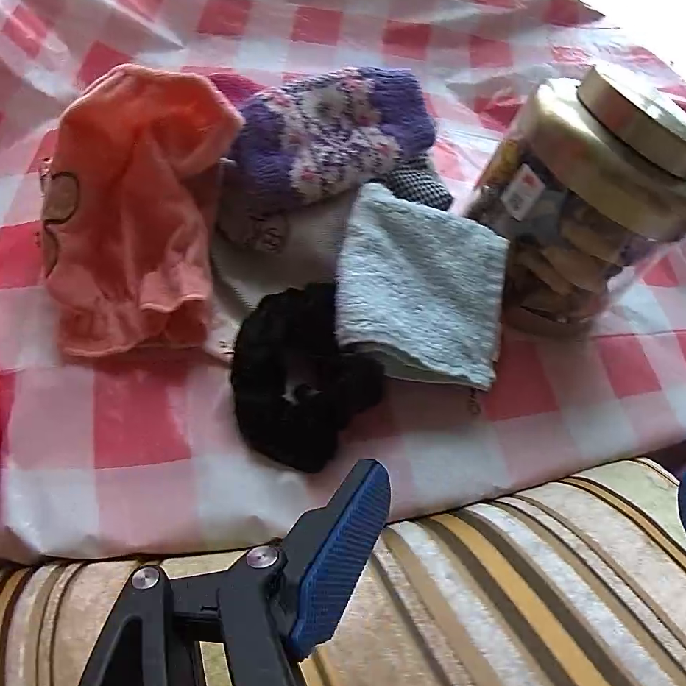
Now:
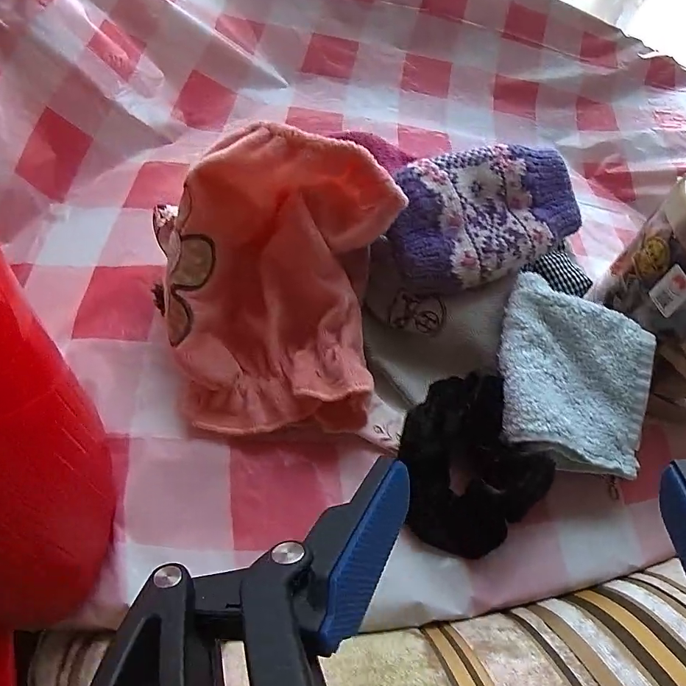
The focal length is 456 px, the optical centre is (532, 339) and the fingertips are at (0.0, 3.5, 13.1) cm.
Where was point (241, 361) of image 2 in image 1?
[104, 287]
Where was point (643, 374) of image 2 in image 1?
[494, 279]
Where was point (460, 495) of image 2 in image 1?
[295, 405]
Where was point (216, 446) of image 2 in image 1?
[83, 370]
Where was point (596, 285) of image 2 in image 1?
[459, 201]
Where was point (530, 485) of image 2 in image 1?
[349, 385]
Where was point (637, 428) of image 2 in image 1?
[491, 337]
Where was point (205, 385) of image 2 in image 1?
[73, 311]
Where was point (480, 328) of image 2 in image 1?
[323, 241]
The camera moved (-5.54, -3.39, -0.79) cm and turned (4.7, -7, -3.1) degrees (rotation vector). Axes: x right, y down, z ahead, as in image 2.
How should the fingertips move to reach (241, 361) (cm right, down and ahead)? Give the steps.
Same point in image 1: (104, 287)
Lens distortion: too large to triangulate
Depth by eye ≈ 18.4 cm
Right of the camera ≈ -13.8 cm
Down from the camera ≈ 1.1 cm
From the fingertips = (right, down, depth) - fingertips = (-13.8, 1.1, 18.4) - (0.0, 3.5, 13.1) = (-13.8, -2.4, 5.3) cm
Would closing now pinch that exact spot? no
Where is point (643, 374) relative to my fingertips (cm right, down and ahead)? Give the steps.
Same point in image 1: (494, 279)
Lens distortion: small
Without the rotation = (494, 279) rotated by (-4.7, 7, 3.1) degrees = (552, 316)
Parallax in x = 552 - 643 = -91 px
Pixels from centre = 552 - 532 = 20 px
Depth = (focal length · move right - pixels from centre · move ahead) / parallax = (456 · (-5.54) - 20 · (-0.79)) / (-91) = (-2526.24 - (-15.8)) / (-91) = -2510.44 / (-91) = 27.6 cm
Right of the camera ≈ 6.9 cm
Down from the camera ≈ 2.2 cm
From the fingertips = (right, down, depth) - fingertips = (6.9, 2.2, 27.6) - (0.0, 3.5, 13.1) = (6.9, -1.3, 14.5) cm
Would closing now pinch that exact spot? no
